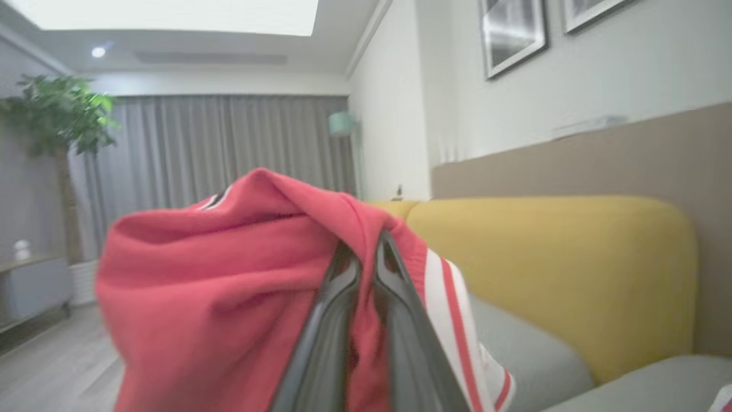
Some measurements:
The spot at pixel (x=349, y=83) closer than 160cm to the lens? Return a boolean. False
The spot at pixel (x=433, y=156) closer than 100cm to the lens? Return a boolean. False
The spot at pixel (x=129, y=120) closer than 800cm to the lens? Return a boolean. True
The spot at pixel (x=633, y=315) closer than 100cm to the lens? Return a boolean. True
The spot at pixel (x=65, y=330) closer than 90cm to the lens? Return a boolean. False
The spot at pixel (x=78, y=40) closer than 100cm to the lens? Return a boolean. False
